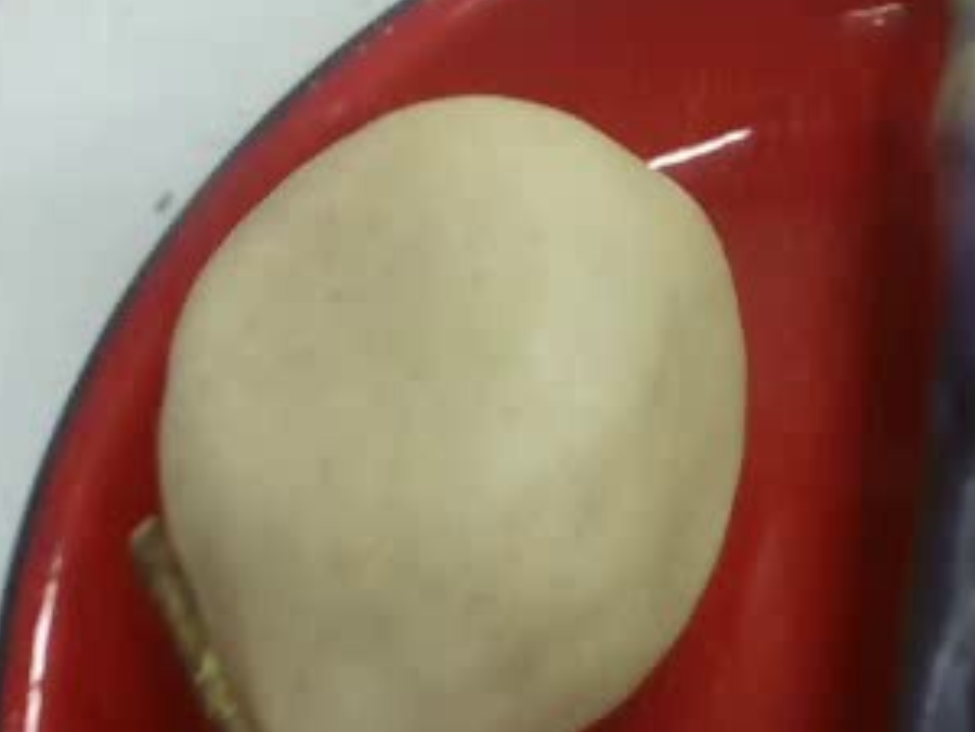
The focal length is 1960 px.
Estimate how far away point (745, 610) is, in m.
0.277
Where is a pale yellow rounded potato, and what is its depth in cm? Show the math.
Pixel: (440, 466)
Opposite edges: (154, 596), (736, 305)
Apparent span = sqrt((736 - 154)^2 + (596 - 305)^2) = 651 px
Actual span ≈ 8.0 cm
Depth = focal length * actual span / apparent span = 1960 * 8.0 / 651 = 24.1 cm
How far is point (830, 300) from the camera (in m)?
0.289
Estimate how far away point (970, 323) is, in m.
0.248
